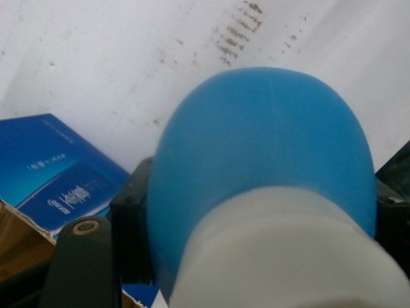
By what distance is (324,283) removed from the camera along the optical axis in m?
0.049

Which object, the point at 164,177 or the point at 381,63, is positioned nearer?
the point at 164,177

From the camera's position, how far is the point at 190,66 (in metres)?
0.339

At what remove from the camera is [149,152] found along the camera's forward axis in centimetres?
37.9

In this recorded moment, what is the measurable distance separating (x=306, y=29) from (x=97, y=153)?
0.305m

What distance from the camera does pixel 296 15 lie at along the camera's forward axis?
0.305m

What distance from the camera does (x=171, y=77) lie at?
0.347m

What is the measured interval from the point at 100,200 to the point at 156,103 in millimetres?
136

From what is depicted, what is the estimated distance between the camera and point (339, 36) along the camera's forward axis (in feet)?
0.995

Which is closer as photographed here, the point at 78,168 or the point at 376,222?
the point at 376,222

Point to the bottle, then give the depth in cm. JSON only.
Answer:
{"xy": [266, 146], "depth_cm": 7.9}

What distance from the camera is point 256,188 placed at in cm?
7.6

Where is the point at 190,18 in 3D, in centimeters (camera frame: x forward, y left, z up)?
(32.5, 1.7, 15.8)

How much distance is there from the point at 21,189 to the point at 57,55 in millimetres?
194

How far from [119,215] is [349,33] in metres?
0.322

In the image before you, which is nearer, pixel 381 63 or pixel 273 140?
pixel 273 140

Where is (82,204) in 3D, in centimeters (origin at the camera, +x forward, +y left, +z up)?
(29.1, 12.5, -5.2)

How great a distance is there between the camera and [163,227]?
8.6cm
